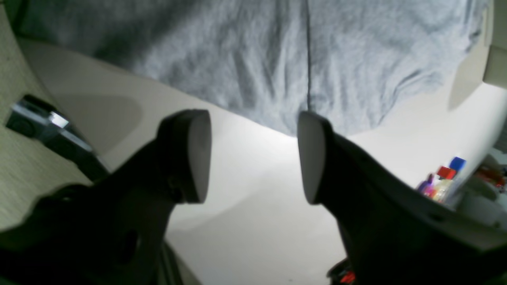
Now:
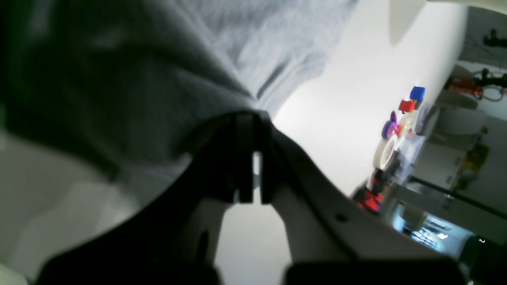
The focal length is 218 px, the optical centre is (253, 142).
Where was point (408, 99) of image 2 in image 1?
[448, 167]
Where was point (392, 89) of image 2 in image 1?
[435, 151]
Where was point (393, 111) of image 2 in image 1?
[431, 173]
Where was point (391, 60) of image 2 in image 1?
[443, 123]
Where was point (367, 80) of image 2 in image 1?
[420, 134]
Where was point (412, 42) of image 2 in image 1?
[463, 113]
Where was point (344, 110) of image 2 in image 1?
[394, 154]
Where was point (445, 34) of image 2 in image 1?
[491, 117]
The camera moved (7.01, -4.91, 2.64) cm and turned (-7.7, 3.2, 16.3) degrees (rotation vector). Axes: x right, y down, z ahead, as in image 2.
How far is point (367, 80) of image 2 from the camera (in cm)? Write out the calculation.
Same point in image 1: (420, 134)
Lens distortion: small
With the camera's turn undone = (420, 134) rotated by (7.7, -3.2, -16.3) degrees = (393, 61)
Disparity in x = 393 - 367 = 26 px
Pixels from centre = 393 - 253 = 140 px
Depth = (focal length × move right - pixels from centre × move ahead) / disparity = (218 × 7.01 - 140 × 2.64) / 26 = (1528.18 - 369.6) / 26 = 1158.58 / 26 = 44.6 cm
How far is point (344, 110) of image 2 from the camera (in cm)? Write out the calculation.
Same point in image 1: (394, 154)
Lens distortion: small
With the camera's turn undone = (394, 154) rotated by (7.7, -3.2, -16.3) degrees = (373, 87)
Disparity in x = 373 - 344 = 29 px
Pixels from centre = 373 - 253 = 120 px
Depth = (focal length × move right - pixels from centre × move ahead) / disparity = (218 × 7.01 - 120 × 2.64) / 29 = (1528.18 - 316.8) / 29 = 1211.38 / 29 = 41.8 cm
